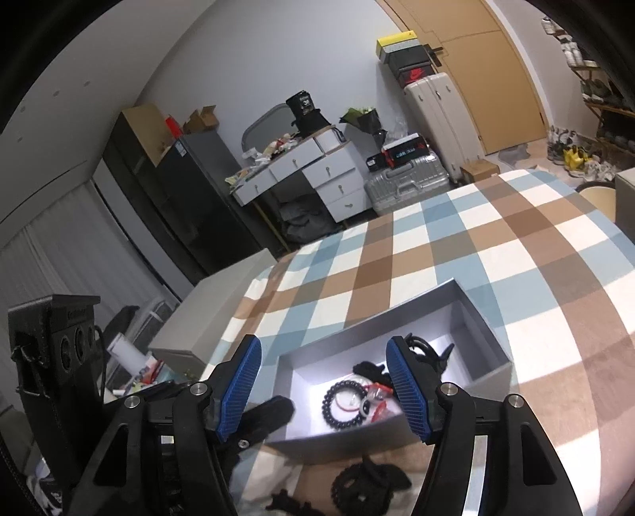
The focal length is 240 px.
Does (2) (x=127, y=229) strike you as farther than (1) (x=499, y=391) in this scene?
Yes

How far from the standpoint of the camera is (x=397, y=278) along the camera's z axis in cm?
33.1

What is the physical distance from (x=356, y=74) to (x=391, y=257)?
5.953 feet

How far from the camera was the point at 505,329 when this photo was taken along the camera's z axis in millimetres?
177

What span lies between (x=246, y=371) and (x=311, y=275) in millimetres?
396

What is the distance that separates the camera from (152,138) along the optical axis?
1.699 m

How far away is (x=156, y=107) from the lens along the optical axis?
172.9 cm

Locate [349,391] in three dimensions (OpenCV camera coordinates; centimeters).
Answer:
(2.5, 11.4, 22.3)

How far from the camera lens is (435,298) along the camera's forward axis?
0.193m

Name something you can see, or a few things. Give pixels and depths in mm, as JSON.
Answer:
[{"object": "black fridge", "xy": [191, 199], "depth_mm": 1863}]

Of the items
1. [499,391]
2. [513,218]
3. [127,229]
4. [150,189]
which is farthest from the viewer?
[127,229]

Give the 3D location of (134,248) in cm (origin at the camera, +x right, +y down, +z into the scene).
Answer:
(-247.7, -36.0, 247.5)

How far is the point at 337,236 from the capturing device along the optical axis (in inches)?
22.73

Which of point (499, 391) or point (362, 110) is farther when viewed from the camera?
point (362, 110)

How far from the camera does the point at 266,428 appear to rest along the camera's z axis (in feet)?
0.354

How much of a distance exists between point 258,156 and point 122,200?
6.506 feet

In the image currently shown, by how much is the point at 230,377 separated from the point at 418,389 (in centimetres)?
7.0

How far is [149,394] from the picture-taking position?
13.7 cm
